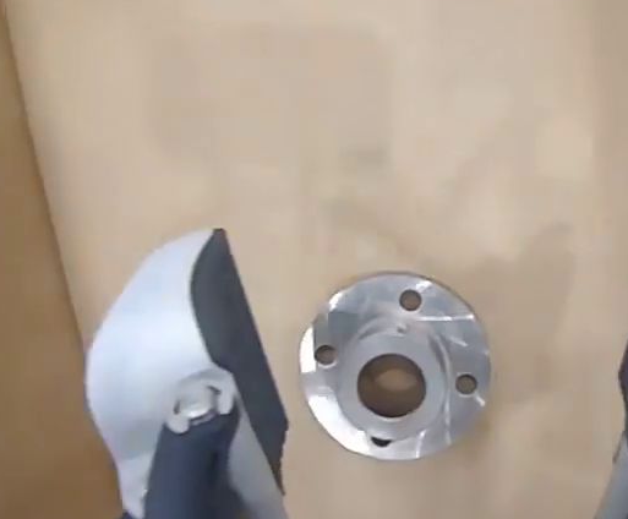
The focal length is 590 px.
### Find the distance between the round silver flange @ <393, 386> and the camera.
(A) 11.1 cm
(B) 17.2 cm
B

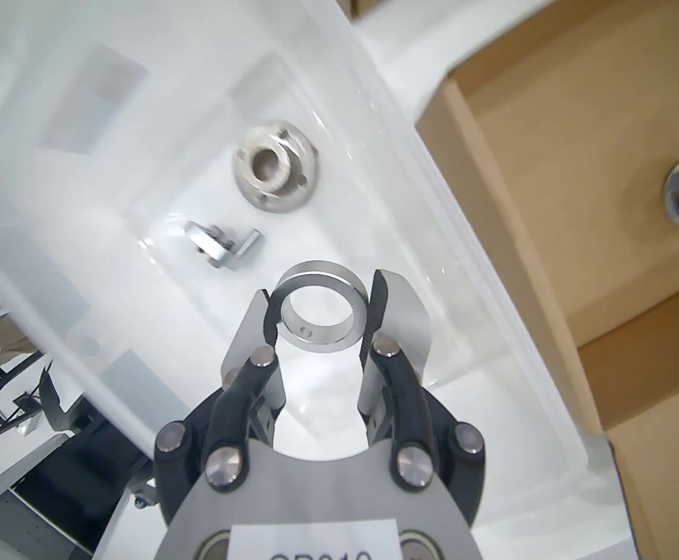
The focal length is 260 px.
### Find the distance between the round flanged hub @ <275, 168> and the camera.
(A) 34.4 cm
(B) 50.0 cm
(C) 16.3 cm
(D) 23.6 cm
C

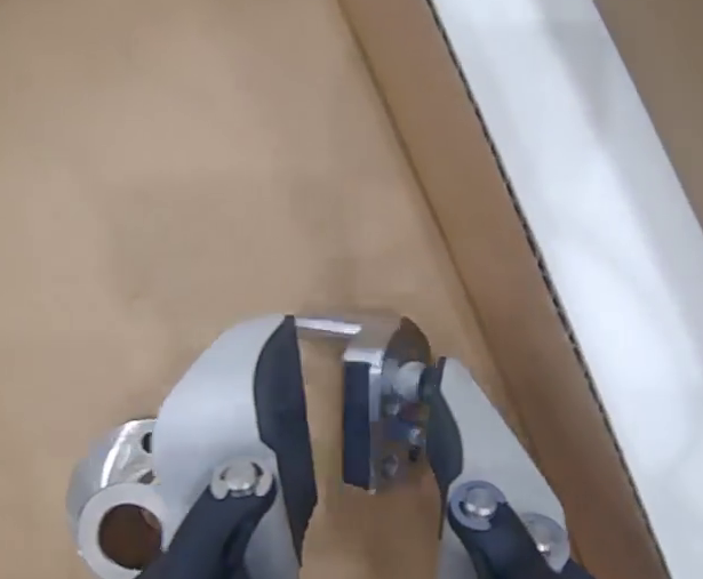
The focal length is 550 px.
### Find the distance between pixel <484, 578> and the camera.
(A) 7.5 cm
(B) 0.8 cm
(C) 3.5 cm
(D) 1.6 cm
A

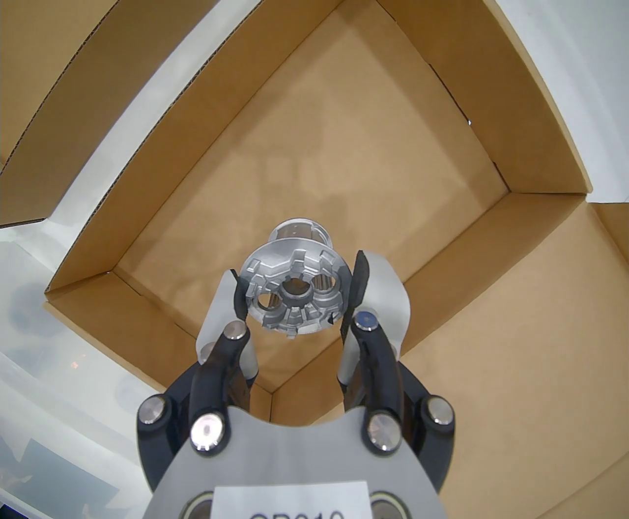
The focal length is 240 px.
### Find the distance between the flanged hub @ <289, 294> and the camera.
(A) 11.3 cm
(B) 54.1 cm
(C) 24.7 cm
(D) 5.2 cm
A

